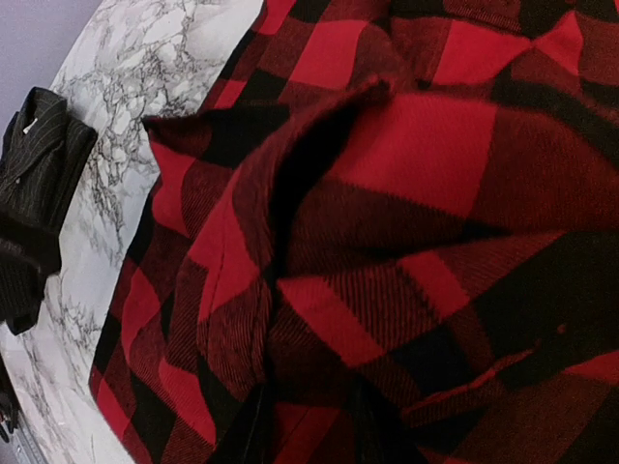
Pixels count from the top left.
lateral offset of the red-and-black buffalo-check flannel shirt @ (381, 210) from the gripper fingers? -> right 1.9 centimeters
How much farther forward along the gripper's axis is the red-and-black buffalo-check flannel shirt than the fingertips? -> 1.3 centimeters
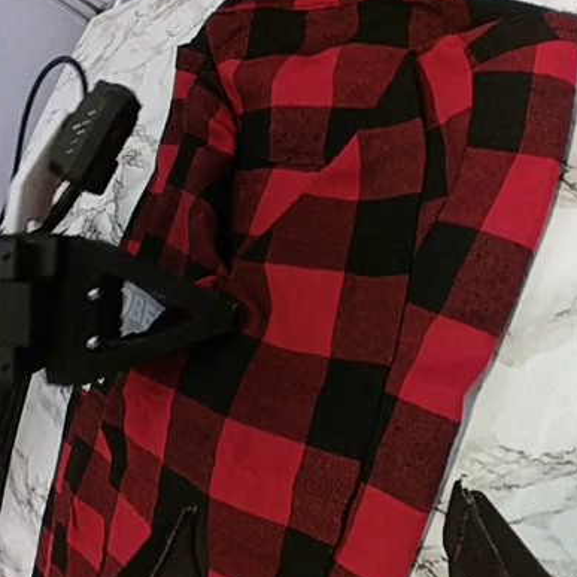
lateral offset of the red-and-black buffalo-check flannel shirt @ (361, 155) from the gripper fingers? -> right 2.5 centimeters
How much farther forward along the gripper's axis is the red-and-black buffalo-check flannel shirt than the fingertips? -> 18.2 centimeters
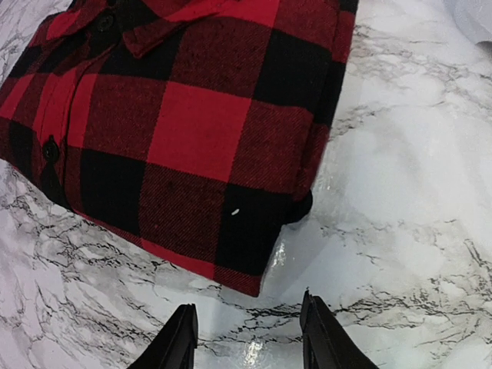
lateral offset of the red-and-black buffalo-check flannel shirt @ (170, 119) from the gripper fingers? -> left 3.1 centimeters
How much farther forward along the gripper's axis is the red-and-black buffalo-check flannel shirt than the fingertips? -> 4.9 centimeters
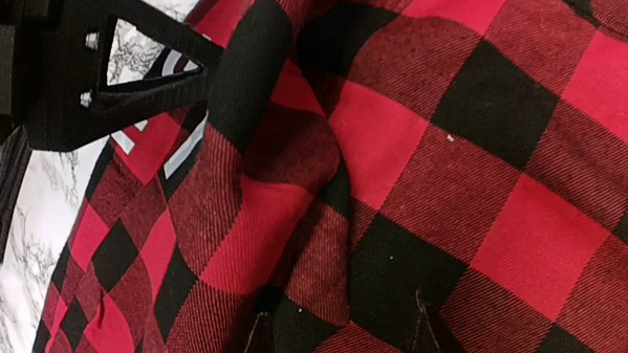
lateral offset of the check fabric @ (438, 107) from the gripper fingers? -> right 4.0 centimeters
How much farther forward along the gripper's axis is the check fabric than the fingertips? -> 6.1 centimeters
